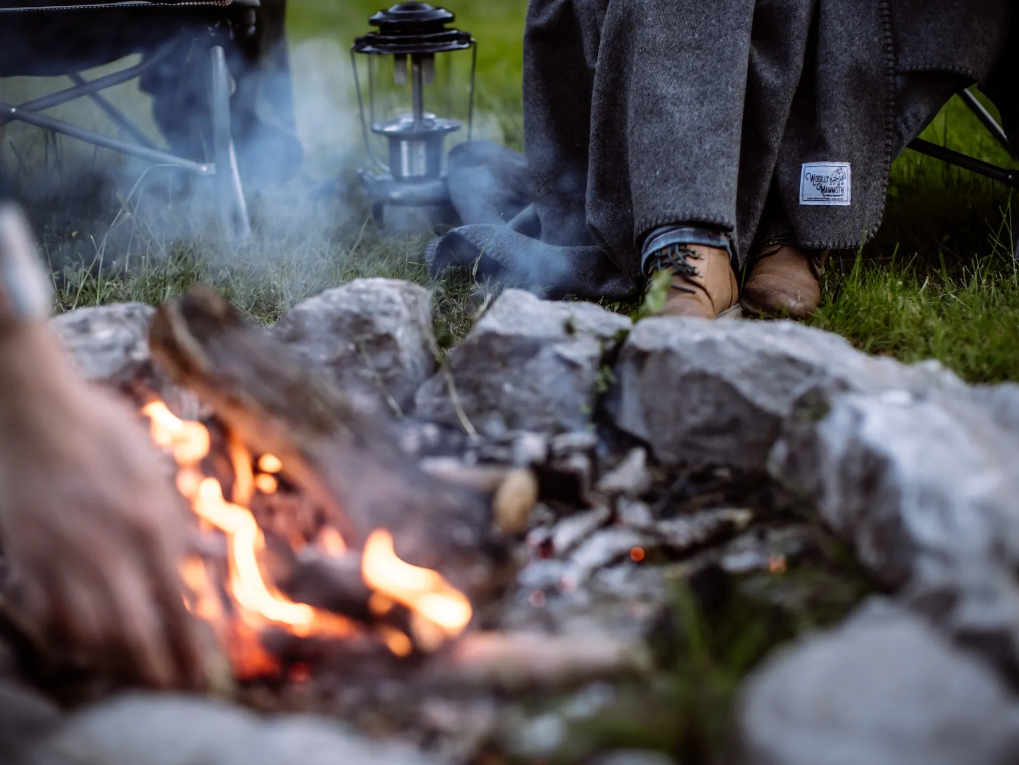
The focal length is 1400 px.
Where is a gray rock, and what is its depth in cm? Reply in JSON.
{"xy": [737, 382], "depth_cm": 140.2}
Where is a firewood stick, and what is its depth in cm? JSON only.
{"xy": [321, 439], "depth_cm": 127.0}
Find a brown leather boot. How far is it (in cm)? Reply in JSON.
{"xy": [696, 280], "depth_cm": 191.2}
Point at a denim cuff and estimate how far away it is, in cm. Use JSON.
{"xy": [680, 238], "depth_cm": 191.6}
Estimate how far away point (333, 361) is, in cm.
155.4
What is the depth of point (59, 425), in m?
1.10
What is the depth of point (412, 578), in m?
1.20
